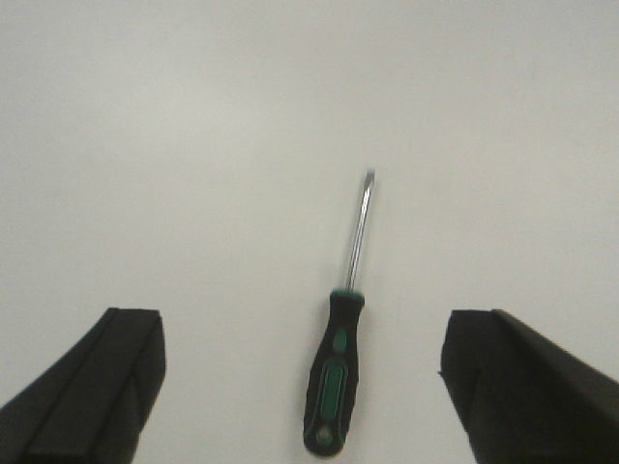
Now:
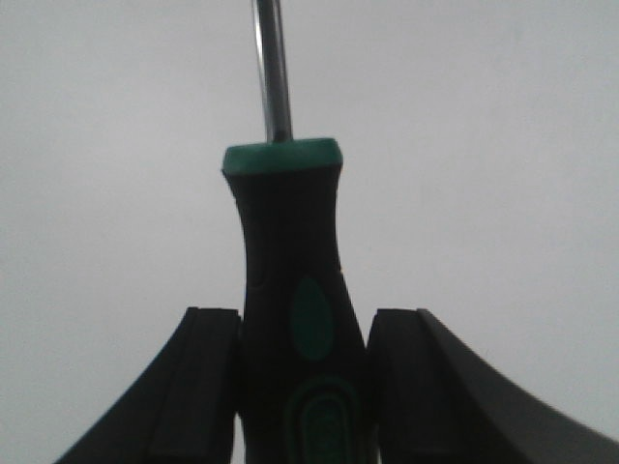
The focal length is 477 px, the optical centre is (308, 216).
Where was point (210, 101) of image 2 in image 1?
[250, 59]
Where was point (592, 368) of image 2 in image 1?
[560, 337]
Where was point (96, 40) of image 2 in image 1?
out of view
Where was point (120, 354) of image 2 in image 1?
[147, 273]
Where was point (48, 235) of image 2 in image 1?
[93, 162]
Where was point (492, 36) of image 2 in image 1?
[517, 32]
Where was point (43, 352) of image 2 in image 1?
[79, 263]
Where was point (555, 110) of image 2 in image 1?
[564, 107]
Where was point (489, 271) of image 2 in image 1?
[482, 242]
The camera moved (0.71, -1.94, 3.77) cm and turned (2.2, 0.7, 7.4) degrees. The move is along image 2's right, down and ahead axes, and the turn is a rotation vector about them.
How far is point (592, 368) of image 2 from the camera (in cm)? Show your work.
Match in image 1: (560, 337)
Lens distortion: small
Corrected for the turn = (560, 337) rotated by (-2.2, -0.7, -7.4) degrees = (570, 322)
Disparity in y = 322 − 368 = -46 px
Pixels from centre = 322 − 216 = 106 px
Depth = (focal length × move down − pixels from centre × move ahead) ÷ disparity = (477 × (-1.94) − 106 × 3.77) ÷ (-46) = (-925.38 − 399.62) ÷ (-46) = -1325 ÷ (-46) = 28.8 cm
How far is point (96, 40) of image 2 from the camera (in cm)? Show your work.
Match in image 1: out of view, so can't triangulate
Depth by eye ≈ 40.0 cm
